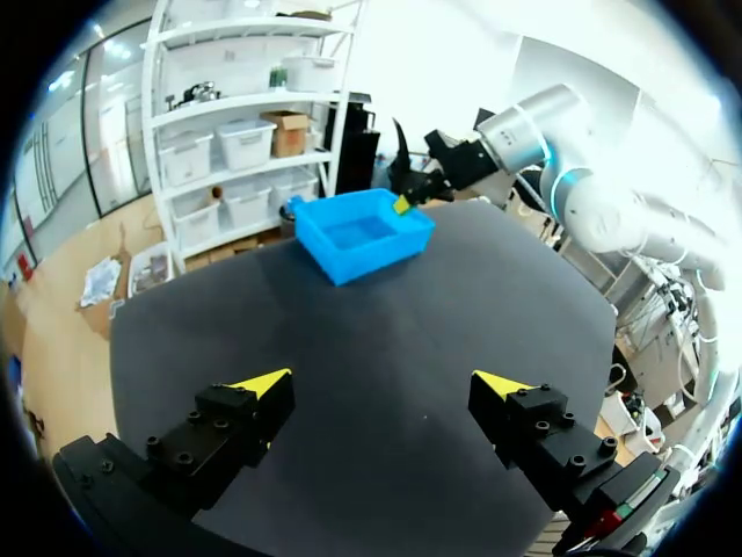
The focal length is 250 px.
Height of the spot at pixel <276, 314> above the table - 0.0 cm.
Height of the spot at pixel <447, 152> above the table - 22.7 cm.
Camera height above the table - 29.2 cm.
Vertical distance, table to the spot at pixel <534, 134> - 31.1 cm.
